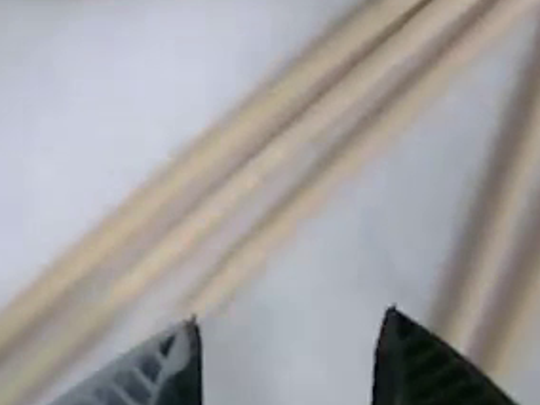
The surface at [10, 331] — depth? Roughly 0.158 m.
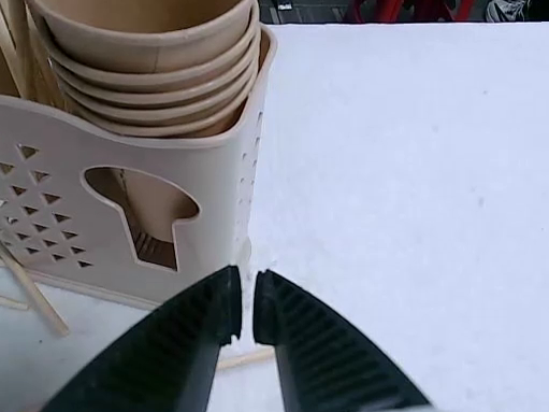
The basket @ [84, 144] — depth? Roughly 0.174 m.
